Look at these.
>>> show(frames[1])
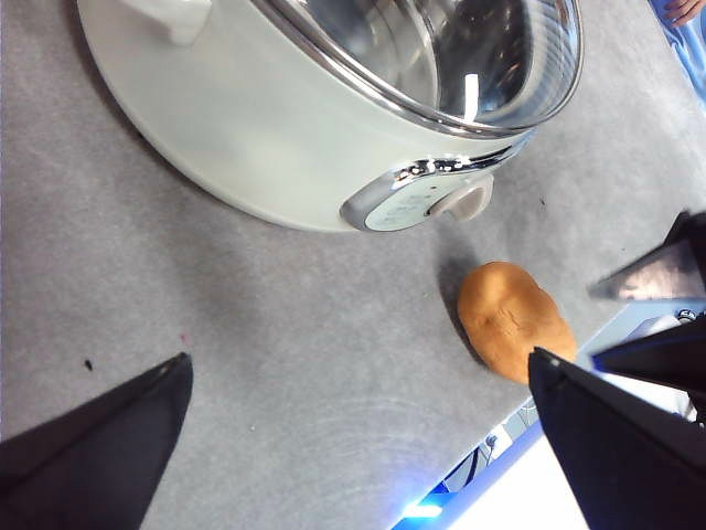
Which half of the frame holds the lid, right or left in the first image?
Right.
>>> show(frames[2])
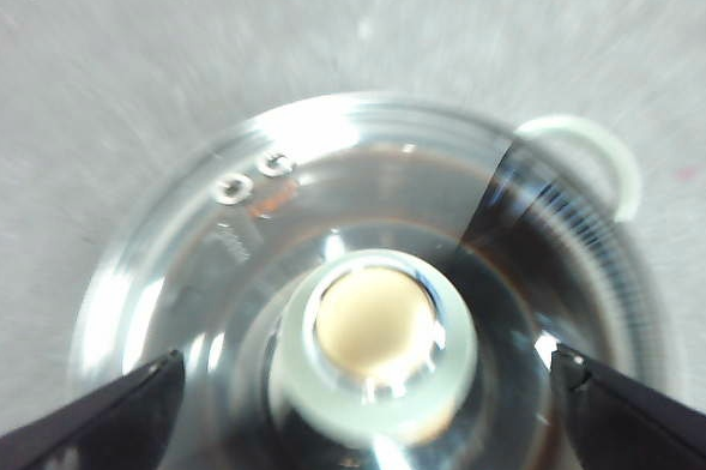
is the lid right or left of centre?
Left.
